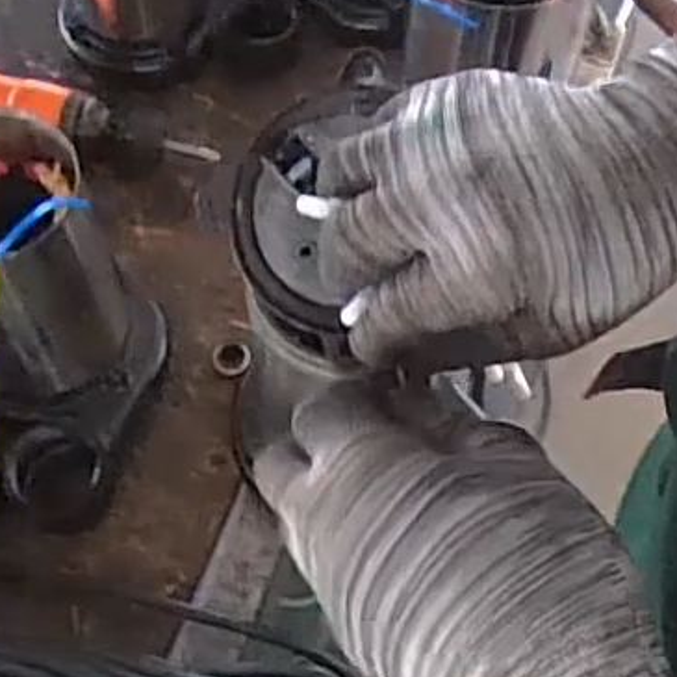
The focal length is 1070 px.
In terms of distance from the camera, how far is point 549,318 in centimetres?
36.3

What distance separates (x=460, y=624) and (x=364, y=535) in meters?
0.038

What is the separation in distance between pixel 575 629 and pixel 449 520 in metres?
0.046

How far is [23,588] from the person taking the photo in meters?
0.579

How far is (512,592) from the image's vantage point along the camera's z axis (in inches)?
12.46

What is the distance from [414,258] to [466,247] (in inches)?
0.86

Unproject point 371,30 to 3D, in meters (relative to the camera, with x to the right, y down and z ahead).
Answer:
(0.023, -0.218, 0.751)

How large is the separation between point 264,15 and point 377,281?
0.424 meters

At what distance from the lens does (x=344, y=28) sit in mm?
737

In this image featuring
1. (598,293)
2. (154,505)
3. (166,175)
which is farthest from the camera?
(166,175)

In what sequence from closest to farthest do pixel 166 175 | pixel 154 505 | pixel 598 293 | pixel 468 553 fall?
pixel 468 553
pixel 598 293
pixel 154 505
pixel 166 175

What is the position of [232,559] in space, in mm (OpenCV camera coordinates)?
(-58, 119, 581)

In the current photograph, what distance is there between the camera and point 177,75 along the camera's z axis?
0.733 m

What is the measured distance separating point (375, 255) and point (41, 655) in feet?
0.916

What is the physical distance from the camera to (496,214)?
0.340m

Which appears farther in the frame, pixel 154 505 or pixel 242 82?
pixel 242 82

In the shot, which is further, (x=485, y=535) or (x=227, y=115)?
(x=227, y=115)

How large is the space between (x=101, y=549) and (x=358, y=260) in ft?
0.965

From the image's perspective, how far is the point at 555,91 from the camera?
0.375m

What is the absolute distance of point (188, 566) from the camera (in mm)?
583

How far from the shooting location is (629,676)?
30.4 cm

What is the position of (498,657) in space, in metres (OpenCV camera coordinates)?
(0.046, 0.092, 0.315)

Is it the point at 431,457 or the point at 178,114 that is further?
the point at 178,114
